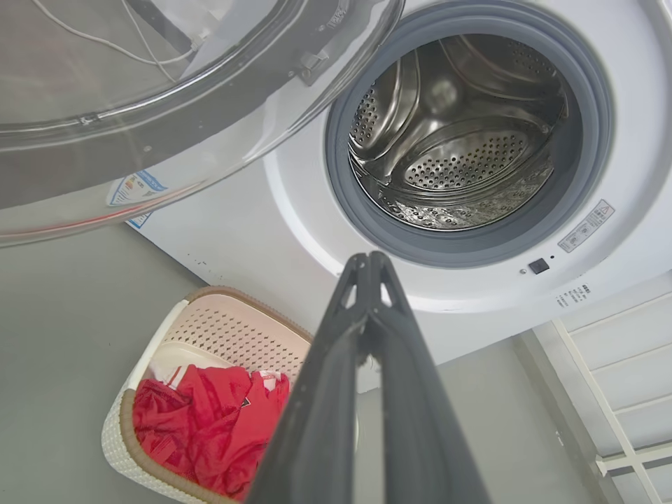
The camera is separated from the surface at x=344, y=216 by 0.506m.
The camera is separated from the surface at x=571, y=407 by 1.475m.
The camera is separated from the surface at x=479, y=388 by 1.178m.
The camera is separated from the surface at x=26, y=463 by 0.404m.
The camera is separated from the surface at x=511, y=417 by 1.231m.
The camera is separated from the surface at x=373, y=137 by 0.799m.
